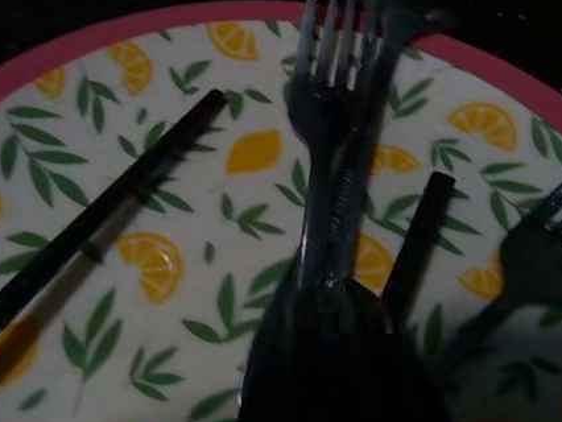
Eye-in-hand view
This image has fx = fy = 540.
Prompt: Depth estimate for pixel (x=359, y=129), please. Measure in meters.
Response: 0.153 m

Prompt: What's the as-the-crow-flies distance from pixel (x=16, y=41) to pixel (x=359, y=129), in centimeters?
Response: 12.4 cm

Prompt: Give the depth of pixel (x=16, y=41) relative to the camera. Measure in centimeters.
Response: 18.5 cm

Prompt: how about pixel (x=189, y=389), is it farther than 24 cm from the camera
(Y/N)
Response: N

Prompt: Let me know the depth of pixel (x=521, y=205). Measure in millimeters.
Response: 143 mm

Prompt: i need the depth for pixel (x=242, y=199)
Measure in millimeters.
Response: 143 mm

